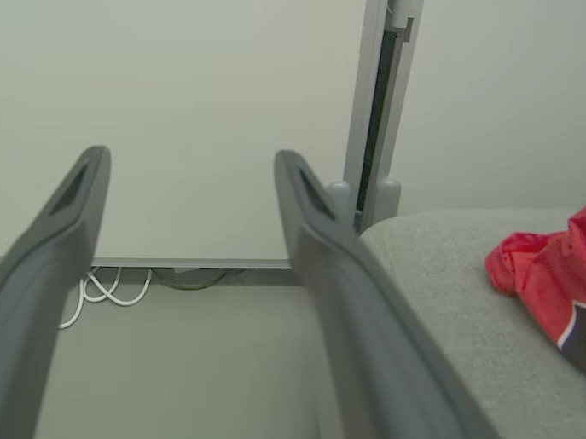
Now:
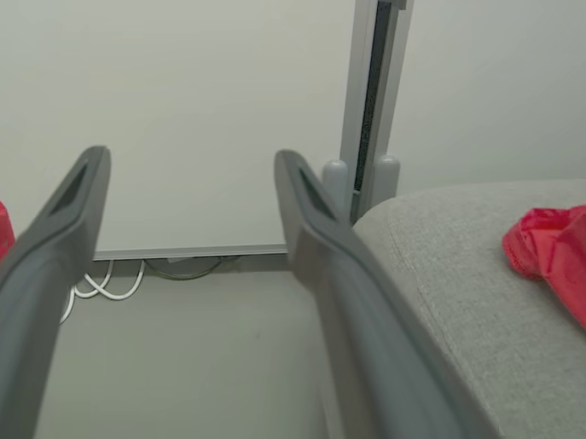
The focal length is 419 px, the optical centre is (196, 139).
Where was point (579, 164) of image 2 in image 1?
[575, 195]
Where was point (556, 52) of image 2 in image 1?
[553, 86]
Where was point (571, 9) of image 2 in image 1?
[567, 47]
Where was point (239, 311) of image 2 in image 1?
[240, 322]
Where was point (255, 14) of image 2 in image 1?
[267, 40]
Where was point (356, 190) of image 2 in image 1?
[358, 210]
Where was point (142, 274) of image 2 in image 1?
[149, 282]
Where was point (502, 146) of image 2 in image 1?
[500, 174]
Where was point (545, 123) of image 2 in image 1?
[542, 153]
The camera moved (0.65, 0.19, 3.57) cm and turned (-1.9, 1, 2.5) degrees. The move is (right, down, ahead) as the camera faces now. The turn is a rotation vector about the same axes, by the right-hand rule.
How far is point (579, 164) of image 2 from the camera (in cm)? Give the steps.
Same point in image 1: (575, 195)
Lens distortion: too large to triangulate
Depth by eye: about 64.7 cm
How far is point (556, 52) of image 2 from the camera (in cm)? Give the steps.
Same point in image 1: (553, 86)
Lens distortion: too large to triangulate
Depth by eye: about 56.8 cm
